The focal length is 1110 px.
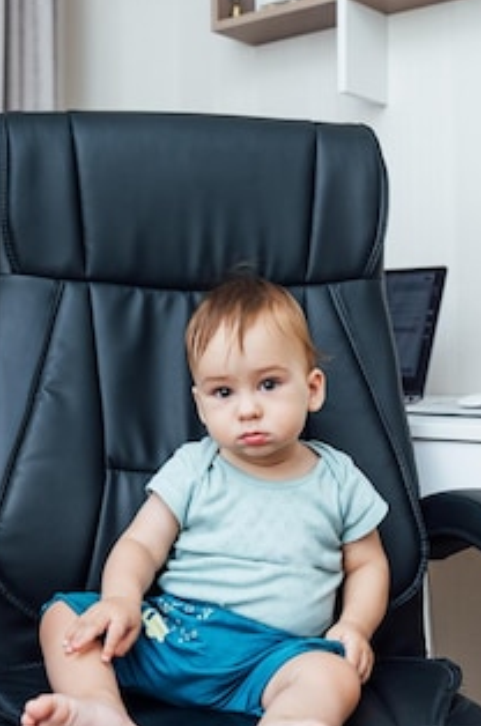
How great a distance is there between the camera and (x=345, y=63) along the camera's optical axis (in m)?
1.96

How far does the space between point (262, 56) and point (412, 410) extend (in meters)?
1.03

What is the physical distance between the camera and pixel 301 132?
140 centimetres

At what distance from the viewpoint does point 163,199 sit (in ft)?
4.48

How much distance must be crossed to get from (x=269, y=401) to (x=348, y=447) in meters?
0.16

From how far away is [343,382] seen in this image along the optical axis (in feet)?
4.39

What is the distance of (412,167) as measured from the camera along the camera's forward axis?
207 centimetres

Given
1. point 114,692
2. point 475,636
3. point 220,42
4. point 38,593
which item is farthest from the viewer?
point 220,42

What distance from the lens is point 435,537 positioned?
4.17 feet

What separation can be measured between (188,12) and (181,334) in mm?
1300

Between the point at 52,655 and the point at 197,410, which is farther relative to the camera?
the point at 197,410

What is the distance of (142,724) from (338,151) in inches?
29.0

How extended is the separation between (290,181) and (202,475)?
1.30 feet

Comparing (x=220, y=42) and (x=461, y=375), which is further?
(x=220, y=42)

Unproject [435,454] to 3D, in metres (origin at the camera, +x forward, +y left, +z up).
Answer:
(1.48, -0.26, -0.12)

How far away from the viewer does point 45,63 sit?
8.16 ft

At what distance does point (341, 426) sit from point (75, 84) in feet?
5.41

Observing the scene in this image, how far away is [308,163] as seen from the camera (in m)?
1.40

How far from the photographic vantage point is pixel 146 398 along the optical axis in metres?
1.34

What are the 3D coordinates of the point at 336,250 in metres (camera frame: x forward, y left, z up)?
(1.39, -0.12, 0.14)

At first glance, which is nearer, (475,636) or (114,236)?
(114,236)

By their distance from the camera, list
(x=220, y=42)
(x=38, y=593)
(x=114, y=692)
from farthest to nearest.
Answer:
(x=220, y=42), (x=38, y=593), (x=114, y=692)

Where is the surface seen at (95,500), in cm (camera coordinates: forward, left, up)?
(127, 17, -16)
